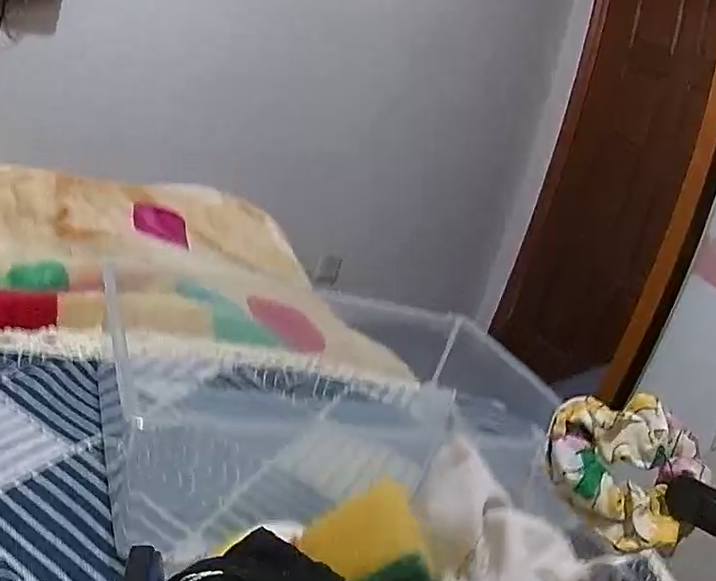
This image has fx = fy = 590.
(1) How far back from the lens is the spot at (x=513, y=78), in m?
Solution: Depth: 2.170 m.
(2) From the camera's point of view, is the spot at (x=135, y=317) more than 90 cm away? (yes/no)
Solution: No.
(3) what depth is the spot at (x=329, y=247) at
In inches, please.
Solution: 79.4 in or so.
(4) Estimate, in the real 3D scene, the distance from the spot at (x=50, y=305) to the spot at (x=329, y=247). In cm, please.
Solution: Around 161.1 cm.
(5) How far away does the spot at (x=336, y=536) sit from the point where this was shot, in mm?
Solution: Approximately 177 mm.
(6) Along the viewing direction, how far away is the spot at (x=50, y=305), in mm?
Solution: 419 mm.
